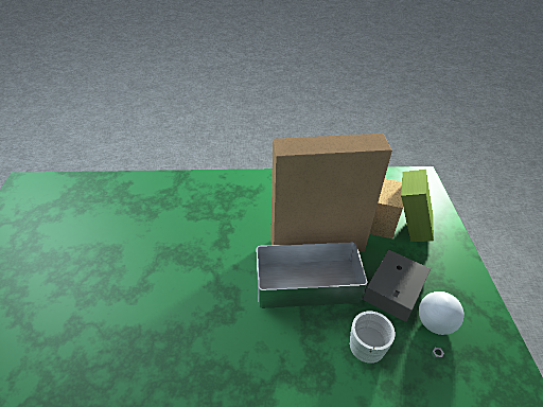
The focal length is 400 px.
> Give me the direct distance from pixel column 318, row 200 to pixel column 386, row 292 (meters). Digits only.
0.16
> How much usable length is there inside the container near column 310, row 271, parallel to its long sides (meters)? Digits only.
0.15
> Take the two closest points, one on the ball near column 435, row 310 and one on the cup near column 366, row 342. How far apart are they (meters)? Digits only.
0.05
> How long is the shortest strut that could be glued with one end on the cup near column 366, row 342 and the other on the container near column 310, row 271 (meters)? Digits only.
0.04
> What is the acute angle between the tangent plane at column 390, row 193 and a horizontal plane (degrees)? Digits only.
0
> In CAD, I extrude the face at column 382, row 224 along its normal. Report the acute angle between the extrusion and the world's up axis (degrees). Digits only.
90
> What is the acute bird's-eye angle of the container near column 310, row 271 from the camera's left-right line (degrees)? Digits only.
4
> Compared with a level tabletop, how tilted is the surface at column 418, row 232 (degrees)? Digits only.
90
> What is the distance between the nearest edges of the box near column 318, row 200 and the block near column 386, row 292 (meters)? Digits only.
0.03
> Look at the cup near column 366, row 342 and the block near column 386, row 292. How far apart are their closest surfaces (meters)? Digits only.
0.04
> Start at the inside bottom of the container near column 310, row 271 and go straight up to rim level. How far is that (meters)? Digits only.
0.04
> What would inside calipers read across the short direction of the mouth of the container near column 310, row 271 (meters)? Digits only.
0.08
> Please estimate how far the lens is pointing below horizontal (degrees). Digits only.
44
